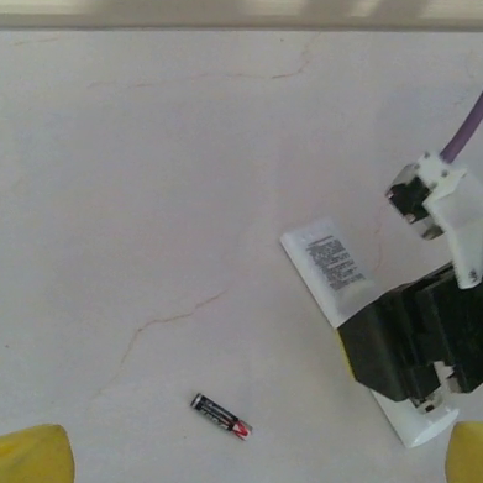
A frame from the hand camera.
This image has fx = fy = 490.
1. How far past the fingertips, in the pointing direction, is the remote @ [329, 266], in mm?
In the pointing direction, the distance still to close between the jaws and the remote @ [329, 266] is 268 mm.
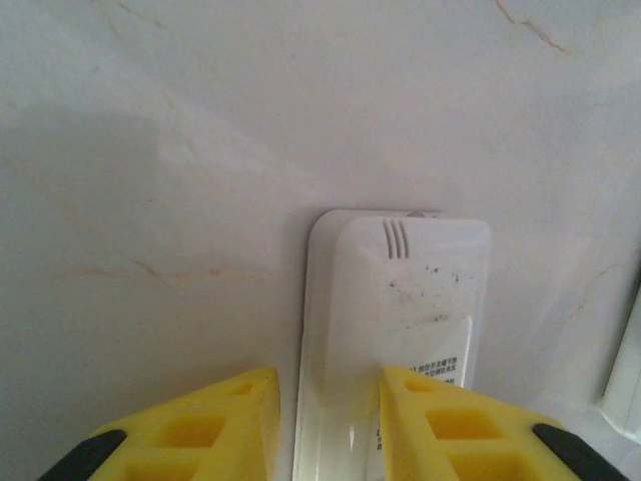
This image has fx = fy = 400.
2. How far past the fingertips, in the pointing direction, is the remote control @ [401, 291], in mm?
In the pointing direction, the distance still to close between the jaws and the remote control @ [401, 291] is 10 mm.
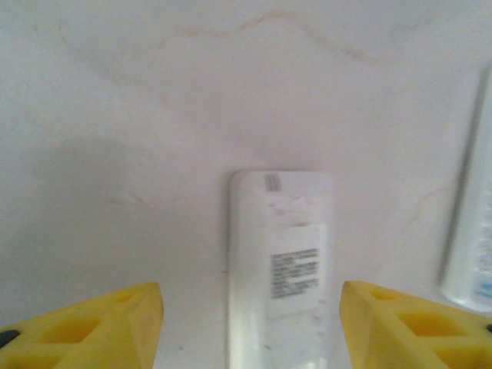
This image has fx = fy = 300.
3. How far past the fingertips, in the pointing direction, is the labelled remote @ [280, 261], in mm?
In the pointing direction, the distance still to close between the jaws and the labelled remote @ [280, 261] is 37 mm.
